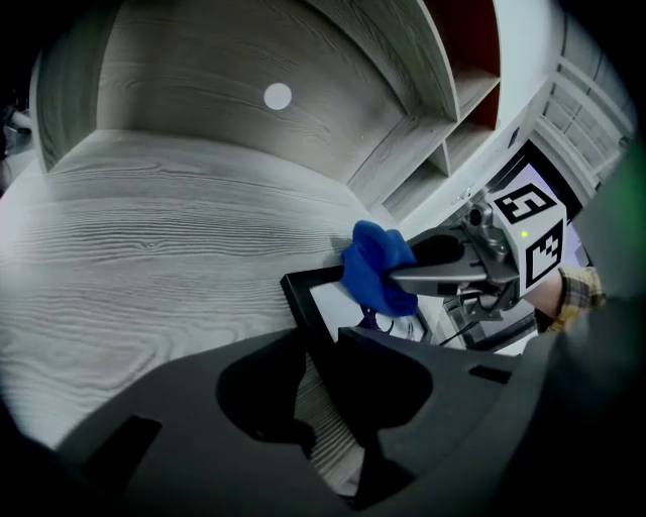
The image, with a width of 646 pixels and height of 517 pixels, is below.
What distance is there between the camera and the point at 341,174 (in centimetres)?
41.7

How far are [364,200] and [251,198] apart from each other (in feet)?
1.12

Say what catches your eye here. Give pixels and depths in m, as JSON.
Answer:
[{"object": "blue cloth", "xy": [375, 266], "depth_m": 0.161}]

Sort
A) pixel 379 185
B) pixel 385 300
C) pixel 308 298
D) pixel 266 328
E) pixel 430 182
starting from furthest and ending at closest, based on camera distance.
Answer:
pixel 430 182, pixel 379 185, pixel 385 300, pixel 308 298, pixel 266 328

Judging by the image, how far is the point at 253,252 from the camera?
0.13 m

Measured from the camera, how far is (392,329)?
15.7cm

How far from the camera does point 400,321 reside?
17.7 cm

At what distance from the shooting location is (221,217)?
0.415 feet

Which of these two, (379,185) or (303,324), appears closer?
(303,324)

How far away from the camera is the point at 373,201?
0.40 m

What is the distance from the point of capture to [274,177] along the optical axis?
229mm

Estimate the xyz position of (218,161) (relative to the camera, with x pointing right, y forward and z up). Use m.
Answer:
(-0.149, 0.172, 0.139)

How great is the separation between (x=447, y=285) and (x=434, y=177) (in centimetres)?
58.0

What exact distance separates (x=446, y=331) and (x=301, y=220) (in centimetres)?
252.3

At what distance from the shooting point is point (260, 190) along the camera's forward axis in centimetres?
18.6

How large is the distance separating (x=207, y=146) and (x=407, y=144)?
0.44 m

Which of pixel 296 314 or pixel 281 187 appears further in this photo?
pixel 281 187

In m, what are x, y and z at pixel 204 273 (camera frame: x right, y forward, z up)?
(-0.083, 0.092, -0.011)
